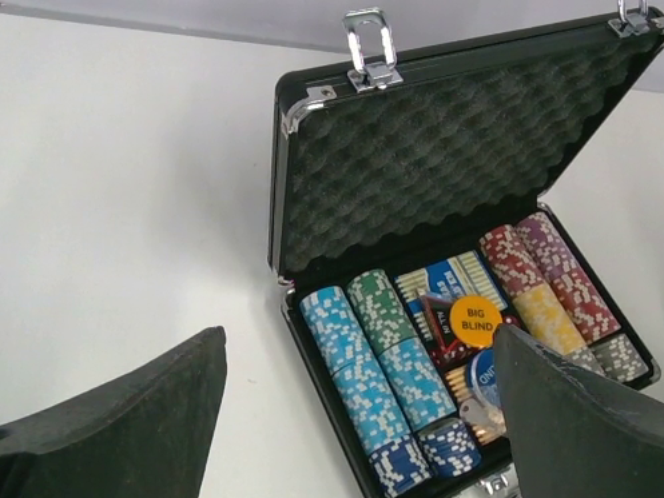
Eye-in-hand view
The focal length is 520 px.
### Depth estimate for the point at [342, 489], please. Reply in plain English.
The point at [342, 489] has a depth from the camera of 40.3 centimeters.

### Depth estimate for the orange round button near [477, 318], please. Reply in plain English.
The orange round button near [477, 318] has a depth from the camera of 44.9 centimeters.

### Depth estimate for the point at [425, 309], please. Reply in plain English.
The point at [425, 309] has a depth from the camera of 45.3 centimeters.

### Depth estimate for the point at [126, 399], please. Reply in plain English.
The point at [126, 399] has a depth from the camera of 9.4 centimeters.

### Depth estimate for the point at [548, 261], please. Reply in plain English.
The point at [548, 261] has a depth from the camera of 48.9 centimeters.

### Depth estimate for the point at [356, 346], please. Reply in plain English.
The point at [356, 346] has a depth from the camera of 41.5 centimeters.

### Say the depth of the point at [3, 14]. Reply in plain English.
The z-distance from the camera to the point at [3, 14] is 61.0 centimeters.

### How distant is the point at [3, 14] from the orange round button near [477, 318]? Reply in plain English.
The segment joining the orange round button near [477, 318] and the point at [3, 14] has a length of 60.5 centimeters.

